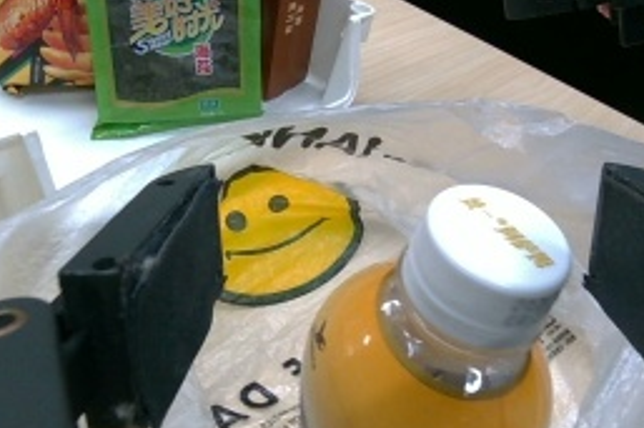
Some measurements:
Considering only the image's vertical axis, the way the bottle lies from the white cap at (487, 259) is down.
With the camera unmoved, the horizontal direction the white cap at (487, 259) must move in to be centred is left.
